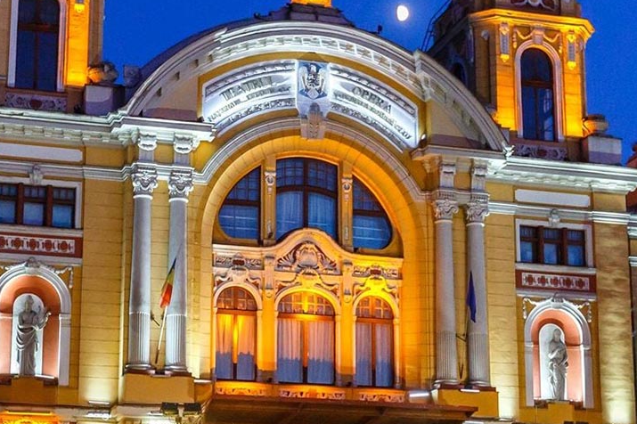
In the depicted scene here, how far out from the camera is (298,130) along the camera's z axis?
39.9m

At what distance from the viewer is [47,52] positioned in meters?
39.0

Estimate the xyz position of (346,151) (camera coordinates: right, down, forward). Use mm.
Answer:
(715, -1558, 40502)

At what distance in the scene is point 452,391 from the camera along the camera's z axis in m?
38.7

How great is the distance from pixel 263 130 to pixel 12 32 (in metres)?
6.70

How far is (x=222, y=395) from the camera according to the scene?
35.4 m

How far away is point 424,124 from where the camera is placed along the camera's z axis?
4105cm

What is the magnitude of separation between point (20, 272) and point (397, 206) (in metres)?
9.99

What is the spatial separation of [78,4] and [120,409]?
412 inches

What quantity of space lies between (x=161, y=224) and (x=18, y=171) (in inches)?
145

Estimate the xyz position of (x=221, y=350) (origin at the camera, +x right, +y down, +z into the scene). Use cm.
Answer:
(-240, 343, 3860)

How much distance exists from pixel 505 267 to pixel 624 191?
171 inches

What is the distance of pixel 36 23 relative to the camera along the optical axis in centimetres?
3911

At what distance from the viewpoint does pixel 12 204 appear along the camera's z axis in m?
37.5

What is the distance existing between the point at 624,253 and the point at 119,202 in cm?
1375

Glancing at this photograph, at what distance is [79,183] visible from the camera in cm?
3800

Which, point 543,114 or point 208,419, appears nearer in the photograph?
point 208,419

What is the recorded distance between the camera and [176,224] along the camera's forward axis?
3755cm

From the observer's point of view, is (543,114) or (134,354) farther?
(543,114)

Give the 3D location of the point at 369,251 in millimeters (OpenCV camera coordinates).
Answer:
(1305, 1019, 40196)
